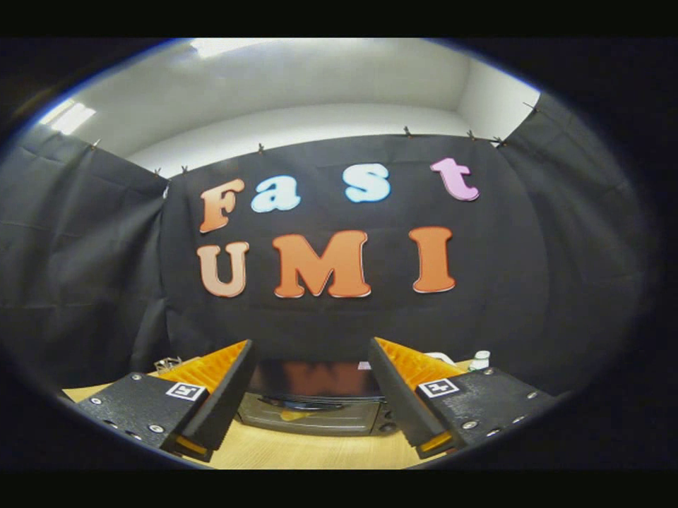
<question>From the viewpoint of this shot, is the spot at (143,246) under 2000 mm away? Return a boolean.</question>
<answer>True</answer>
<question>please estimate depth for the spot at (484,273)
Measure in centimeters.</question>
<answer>83.0 cm</answer>
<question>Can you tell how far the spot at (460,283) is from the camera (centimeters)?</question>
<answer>83.0 cm</answer>
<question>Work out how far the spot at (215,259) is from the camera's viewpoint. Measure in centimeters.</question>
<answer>98.3 cm</answer>
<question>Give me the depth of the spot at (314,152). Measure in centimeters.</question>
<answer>103.1 cm</answer>
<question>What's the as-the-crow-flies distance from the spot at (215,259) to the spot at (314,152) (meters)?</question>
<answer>0.767 m</answer>
